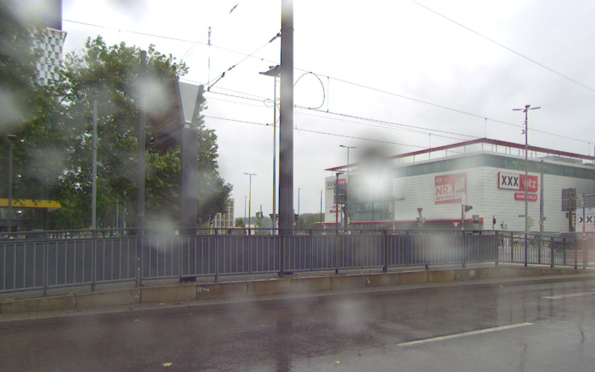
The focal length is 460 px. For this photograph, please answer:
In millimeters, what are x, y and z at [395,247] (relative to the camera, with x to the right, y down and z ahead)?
(2316, 1427, 11038)

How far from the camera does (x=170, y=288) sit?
25.3 feet

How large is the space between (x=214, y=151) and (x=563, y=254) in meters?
29.9

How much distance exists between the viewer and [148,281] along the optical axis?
302 inches

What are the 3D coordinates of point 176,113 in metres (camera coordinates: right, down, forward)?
(-2.25, -1.28, 8.56)

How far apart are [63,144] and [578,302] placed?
3489 cm

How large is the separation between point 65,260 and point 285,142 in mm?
4874

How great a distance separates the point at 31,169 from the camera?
31.4 meters

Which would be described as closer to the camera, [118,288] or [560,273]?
[118,288]

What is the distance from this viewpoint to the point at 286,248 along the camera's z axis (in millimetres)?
9267

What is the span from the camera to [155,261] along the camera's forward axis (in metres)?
7.74

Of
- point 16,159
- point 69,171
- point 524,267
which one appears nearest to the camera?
point 524,267

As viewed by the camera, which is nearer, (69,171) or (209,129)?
(69,171)

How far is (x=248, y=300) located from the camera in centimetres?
798

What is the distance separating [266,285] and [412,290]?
3480mm

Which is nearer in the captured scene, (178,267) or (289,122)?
(178,267)

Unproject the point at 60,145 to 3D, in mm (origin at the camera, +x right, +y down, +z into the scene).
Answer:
(-17031, -2772, 32541)

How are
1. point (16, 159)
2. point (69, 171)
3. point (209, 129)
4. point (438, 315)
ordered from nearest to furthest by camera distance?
point (438, 315) < point (16, 159) < point (69, 171) < point (209, 129)

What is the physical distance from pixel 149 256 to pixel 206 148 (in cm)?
3255

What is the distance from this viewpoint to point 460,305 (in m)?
12.1

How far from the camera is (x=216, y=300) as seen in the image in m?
7.82

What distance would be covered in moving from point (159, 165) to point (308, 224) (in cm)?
2677

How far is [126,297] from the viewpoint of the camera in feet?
24.1
